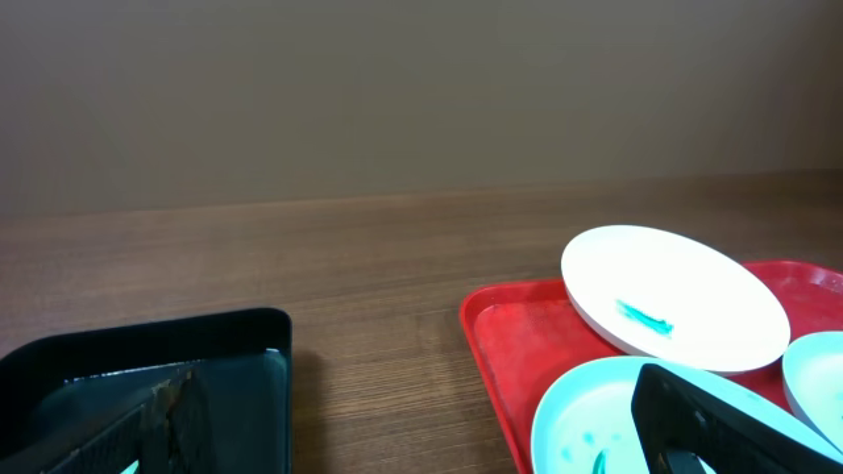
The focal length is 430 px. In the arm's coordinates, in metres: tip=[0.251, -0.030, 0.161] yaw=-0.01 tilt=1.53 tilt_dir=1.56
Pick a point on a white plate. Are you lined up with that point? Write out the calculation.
White plate: at (715, 328)
Spot straight below the gripper: below the picture
Error right in the picture ≈ 0.262 m
Error up in the picture ≈ 0.224 m
Picture right, in the arm's axes = (cos(yaw), sin(yaw)) = (cos(-0.01), sin(-0.01)) = (1.000, -0.010)
Picture up, in the arm's axes = (-sin(yaw), cos(yaw)) = (0.010, 1.000)
Move = error right × picture right + error up × picture up = 0.262 × (1.000, -0.010) + 0.224 × (0.010, 1.000) = (0.264, 0.221) m
Goal = tip + move = (0.251, -0.030) + (0.264, 0.221) = (0.515, 0.191) m
Distance to move = √(0.264² + 0.221²) = 0.344 m
Lined up (within 0.02 m)? 0.344 ≥ 0.02, so no
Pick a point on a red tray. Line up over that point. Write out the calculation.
Red tray: at (531, 336)
Spot straight below the gripper: below the picture
Error right in the picture ≈ 0.097 m
Error up in the picture ≈ 0.213 m
Picture right, in the arm's axes = (cos(yaw), sin(yaw)) = (cos(-0.01), sin(-0.01)) = (1.000, -0.010)
Picture up, in the arm's axes = (-sin(yaw), cos(yaw)) = (0.010, 1.000)
Move = error right × picture right + error up × picture up = 0.097 × (1.000, -0.010) + 0.213 × (0.010, 1.000) = (0.099, 0.212) m
Goal = tip + move = (0.251, -0.030) + (0.099, 0.212) = (0.350, 0.182) m
Distance to move = √(0.099² + 0.212²) = 0.234 m
Lined up before the move (within 0.02 m)? 0.234 ≥ 0.02, so no
